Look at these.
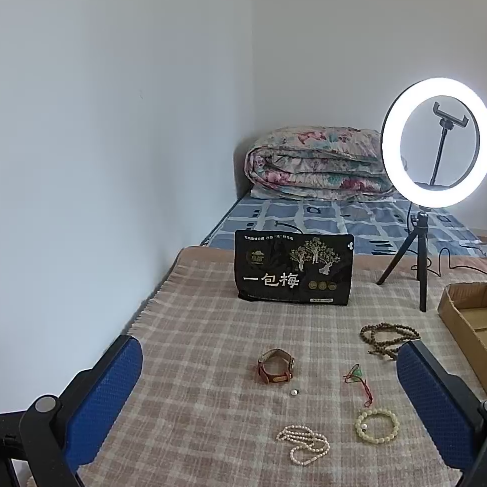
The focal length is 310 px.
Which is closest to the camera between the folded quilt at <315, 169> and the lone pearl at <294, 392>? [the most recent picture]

lone pearl

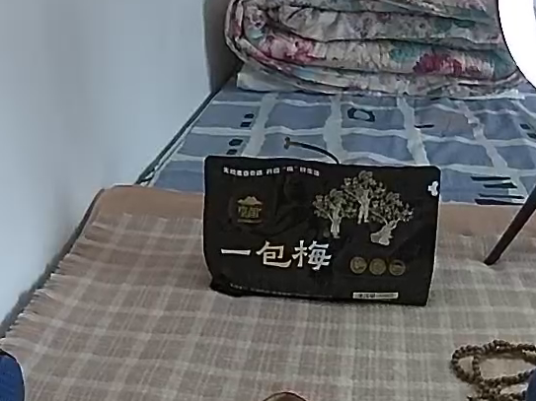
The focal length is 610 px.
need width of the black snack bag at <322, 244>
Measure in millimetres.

145

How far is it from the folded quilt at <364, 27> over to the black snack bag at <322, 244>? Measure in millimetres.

868

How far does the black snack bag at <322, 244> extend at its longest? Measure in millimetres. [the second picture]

241

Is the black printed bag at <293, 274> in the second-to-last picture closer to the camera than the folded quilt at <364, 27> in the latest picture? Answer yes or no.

Yes.

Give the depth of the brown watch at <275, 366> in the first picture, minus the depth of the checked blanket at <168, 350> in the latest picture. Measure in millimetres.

-84

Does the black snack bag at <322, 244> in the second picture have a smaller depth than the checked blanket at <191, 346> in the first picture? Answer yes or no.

No.

